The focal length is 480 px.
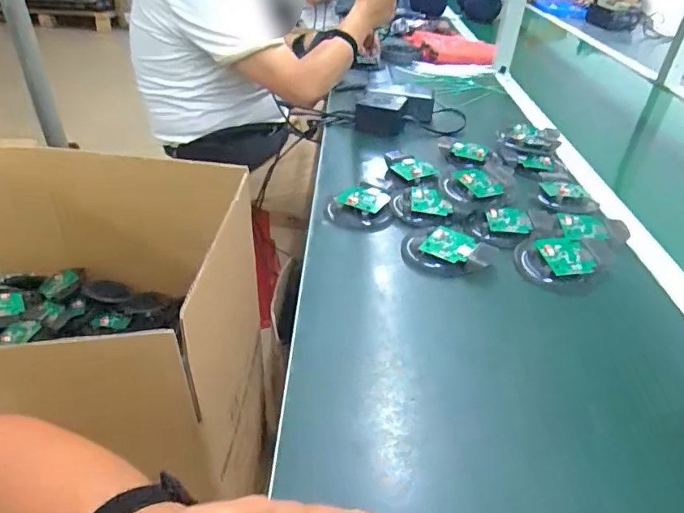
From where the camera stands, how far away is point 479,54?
122.6 centimetres

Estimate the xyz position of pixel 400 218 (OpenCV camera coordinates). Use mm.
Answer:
(76, -49, 623)

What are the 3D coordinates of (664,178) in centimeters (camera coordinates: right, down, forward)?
(80.5, -19.5, 117.2)

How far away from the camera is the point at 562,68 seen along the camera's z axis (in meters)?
2.063

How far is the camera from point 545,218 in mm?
613

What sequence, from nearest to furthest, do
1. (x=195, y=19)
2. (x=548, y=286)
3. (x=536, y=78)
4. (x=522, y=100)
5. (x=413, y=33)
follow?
1. (x=548, y=286)
2. (x=195, y=19)
3. (x=522, y=100)
4. (x=413, y=33)
5. (x=536, y=78)

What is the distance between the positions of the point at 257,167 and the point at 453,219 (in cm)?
66.3

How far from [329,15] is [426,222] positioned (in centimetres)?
159.7

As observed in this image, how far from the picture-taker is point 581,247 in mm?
552

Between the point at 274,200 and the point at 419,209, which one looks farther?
the point at 274,200

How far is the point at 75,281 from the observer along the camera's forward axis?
91.9 cm

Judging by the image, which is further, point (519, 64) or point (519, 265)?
point (519, 64)

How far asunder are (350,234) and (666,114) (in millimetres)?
1025

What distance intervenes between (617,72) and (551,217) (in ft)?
5.466

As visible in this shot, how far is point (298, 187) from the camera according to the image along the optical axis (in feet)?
4.073

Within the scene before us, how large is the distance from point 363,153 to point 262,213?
45.2 cm

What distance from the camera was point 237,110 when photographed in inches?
45.21

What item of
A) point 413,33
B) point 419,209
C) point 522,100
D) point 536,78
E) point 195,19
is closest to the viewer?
point 419,209

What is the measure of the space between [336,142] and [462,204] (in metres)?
0.359

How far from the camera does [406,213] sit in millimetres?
626

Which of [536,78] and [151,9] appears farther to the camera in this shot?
[536,78]

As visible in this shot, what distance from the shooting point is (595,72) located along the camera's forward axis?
1.961 metres

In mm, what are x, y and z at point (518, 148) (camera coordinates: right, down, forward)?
(288, -176, 773)
